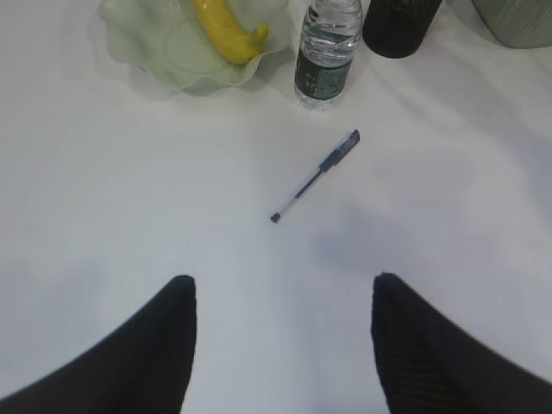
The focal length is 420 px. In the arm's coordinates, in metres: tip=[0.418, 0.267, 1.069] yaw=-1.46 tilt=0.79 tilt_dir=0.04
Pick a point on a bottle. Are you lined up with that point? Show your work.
Bottle: at (332, 21)
Where the gripper would land if it went straight down: (255, 357)
Gap right in the image ≈ 0.060 m
Gap up in the image ≈ 0.290 m
Image right, in the arm's axes = (cos(yaw), sin(yaw)) = (cos(-1.46), sin(-1.46)) = (0.111, -0.994)
Image up, in the arm's axes = (-sin(yaw), cos(yaw)) = (0.994, 0.111)
Move = gap right · image right + gap up · image up = 0.060 · (0.111, -0.994) + 0.290 · (0.994, 0.111) = (0.295, -0.027) m
Goal = tip + move = (0.418, 0.267) + (0.295, -0.027) = (0.713, 0.240) m
Length of the move = √(0.295² + (-0.027)²) = 0.296 m
Lined up (within 0.02 m)? 0.296 ≥ 0.02, so no
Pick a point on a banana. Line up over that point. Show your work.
Banana: at (236, 45)
Where the gripper would land if it went straight down: (255, 357)
Gap right in the image ≈ -0.033 m
Gap up in the image ≈ 0.331 m
Image right, in the arm's axes = (cos(yaw), sin(yaw)) = (cos(-1.46), sin(-1.46)) = (0.111, -0.994)
Image up, in the arm's axes = (-sin(yaw), cos(yaw)) = (0.994, 0.111)
Move = gap right · image right + gap up · image up = -0.033 · (0.111, -0.994) + 0.331 · (0.994, 0.111) = (0.325, 0.070) m
Goal = tip + move = (0.418, 0.267) + (0.325, 0.070) = (0.743, 0.337) m
Length of the move = √(0.325² + 0.070²) = 0.332 m
Lined up before the move (within 0.02 m)? 0.332 ≥ 0.02, so no
